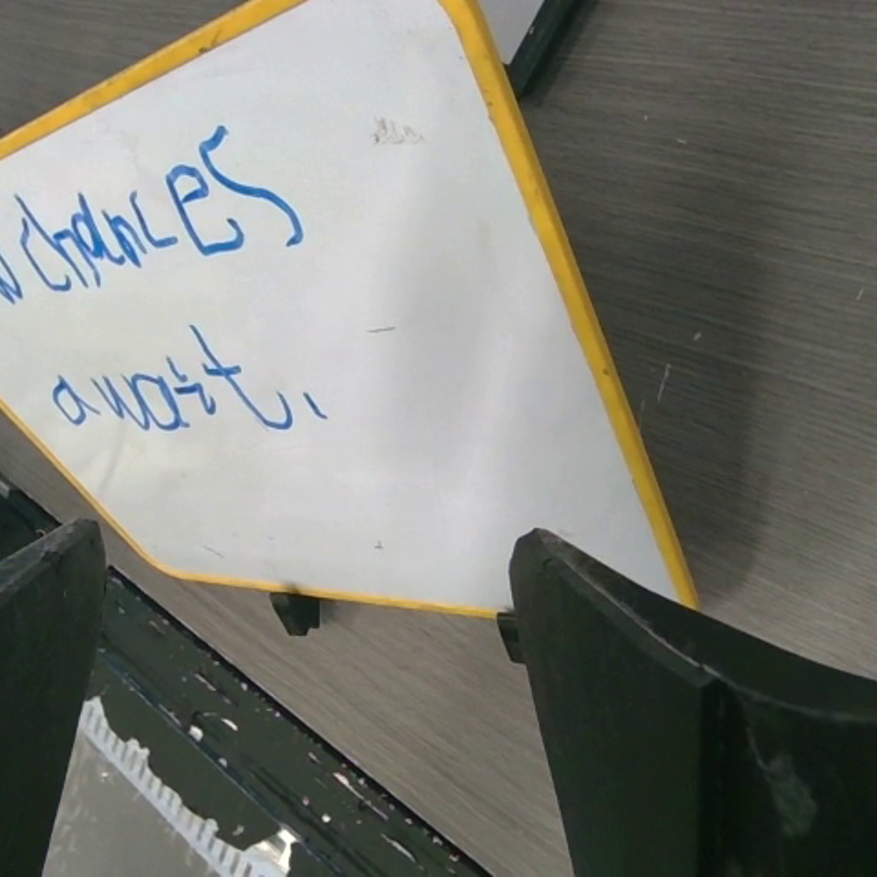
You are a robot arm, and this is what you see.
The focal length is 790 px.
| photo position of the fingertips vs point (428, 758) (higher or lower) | Higher. |
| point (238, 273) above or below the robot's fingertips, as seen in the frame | Above. |
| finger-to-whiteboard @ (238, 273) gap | 6 in. |
